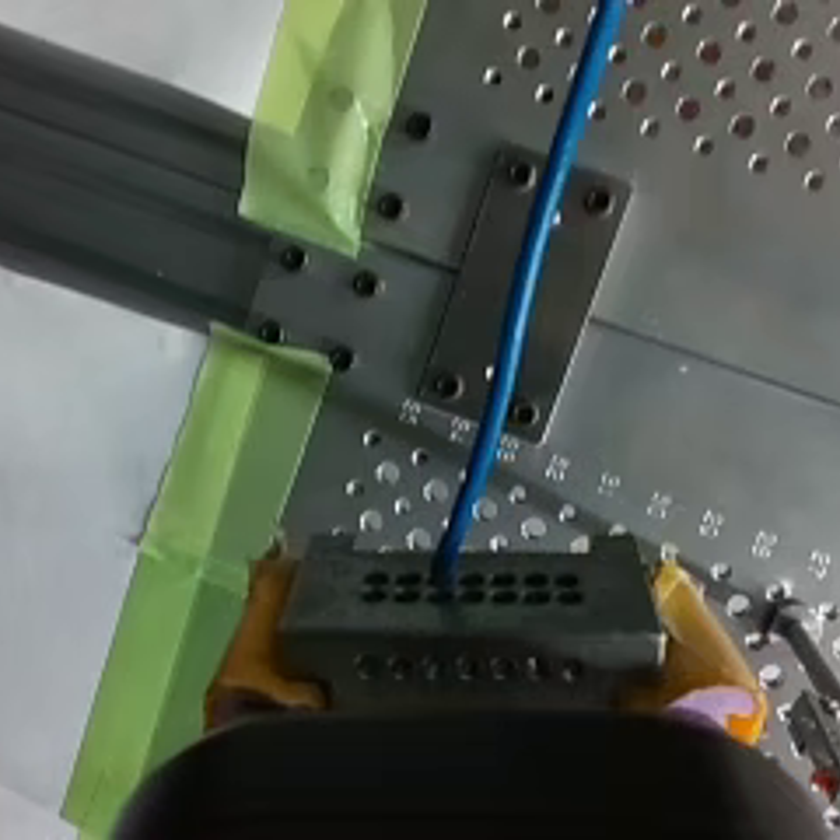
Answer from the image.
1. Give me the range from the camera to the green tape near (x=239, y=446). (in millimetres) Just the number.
414
